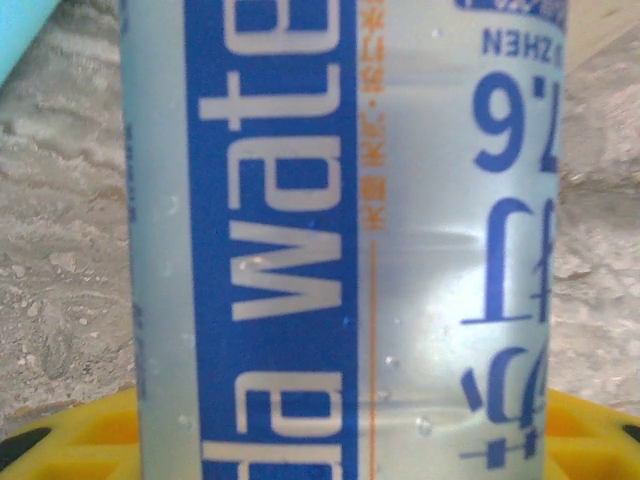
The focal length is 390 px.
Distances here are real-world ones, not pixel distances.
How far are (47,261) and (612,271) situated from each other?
30.1cm

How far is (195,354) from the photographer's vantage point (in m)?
0.040

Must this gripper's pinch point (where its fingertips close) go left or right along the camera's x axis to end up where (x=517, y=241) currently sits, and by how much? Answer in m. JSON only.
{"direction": "right", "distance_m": 0.020}

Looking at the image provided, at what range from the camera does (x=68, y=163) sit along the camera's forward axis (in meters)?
0.169

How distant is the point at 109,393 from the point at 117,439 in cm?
9.3

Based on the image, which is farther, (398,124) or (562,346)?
(562,346)

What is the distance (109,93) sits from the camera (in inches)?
7.19

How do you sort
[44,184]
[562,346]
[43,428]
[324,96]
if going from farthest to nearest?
[562,346] > [44,184] > [43,428] > [324,96]

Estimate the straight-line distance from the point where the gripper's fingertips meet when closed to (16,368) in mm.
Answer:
127

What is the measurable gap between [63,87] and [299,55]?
19.0cm

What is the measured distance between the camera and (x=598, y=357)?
0.218m

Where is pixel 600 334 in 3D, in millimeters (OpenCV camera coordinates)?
(158, 54, 223)

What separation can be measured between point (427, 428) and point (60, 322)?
0.158m

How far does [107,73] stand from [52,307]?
111mm

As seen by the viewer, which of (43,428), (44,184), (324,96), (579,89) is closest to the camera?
(324,96)

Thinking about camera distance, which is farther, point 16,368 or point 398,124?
point 16,368

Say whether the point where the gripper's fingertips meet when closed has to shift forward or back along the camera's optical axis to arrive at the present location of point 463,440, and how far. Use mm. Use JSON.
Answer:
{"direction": "back", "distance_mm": 48}

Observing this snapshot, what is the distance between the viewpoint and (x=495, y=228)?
1.62 inches

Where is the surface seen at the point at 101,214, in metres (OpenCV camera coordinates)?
(-0.096, -0.011, 0.167)

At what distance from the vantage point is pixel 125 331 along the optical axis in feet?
0.515

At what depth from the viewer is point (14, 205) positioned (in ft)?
0.520

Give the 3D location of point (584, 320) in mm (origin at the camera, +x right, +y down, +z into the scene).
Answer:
(149, 46, 223)

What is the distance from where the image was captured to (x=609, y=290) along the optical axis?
234 mm

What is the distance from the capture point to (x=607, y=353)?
22.0 cm

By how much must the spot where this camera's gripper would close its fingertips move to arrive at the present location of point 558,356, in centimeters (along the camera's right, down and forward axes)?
(12.5, 2.8, 11.8)

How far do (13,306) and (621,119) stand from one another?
0.380m

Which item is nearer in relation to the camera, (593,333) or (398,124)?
(398,124)
